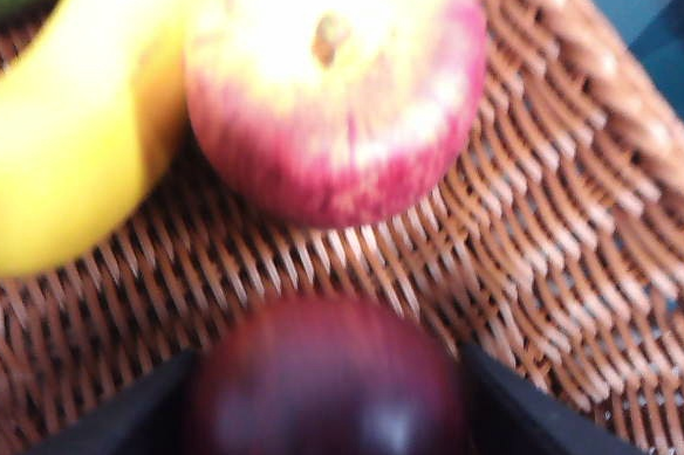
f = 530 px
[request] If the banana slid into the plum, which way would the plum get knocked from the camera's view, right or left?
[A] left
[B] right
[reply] B
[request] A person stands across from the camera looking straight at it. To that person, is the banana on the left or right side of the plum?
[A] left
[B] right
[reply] B
